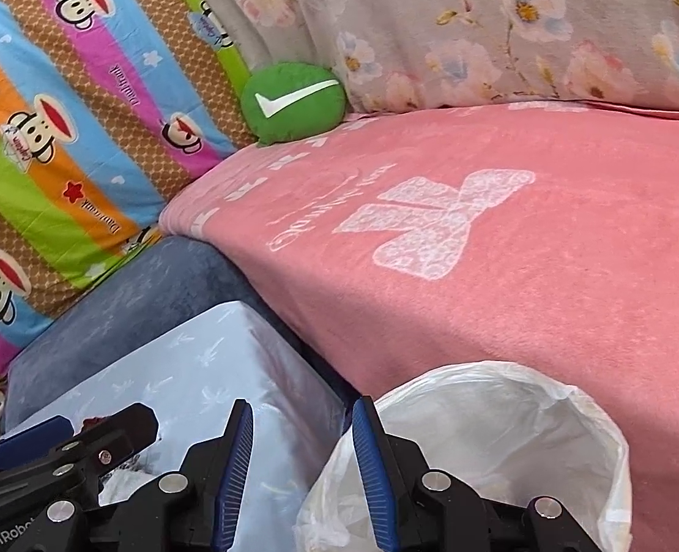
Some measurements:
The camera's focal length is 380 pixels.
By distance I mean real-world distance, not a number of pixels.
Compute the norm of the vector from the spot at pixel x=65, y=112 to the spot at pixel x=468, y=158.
102.9 centimeters
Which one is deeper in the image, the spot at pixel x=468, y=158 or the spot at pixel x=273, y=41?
The spot at pixel x=273, y=41
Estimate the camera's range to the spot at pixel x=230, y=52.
112.9 centimeters
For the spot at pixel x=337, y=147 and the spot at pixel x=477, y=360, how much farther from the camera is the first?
59.0 centimeters
